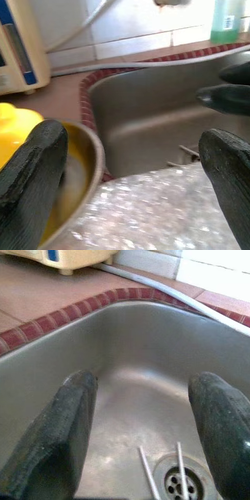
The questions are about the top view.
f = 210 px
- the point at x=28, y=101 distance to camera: 34.7 centimeters
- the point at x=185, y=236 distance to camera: 10.9 centimeters
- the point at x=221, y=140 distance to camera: 8.6 centimeters
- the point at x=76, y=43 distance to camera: 46.2 centimeters
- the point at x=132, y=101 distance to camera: 46.2 centimeters
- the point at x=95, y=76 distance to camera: 42.0 centimeters
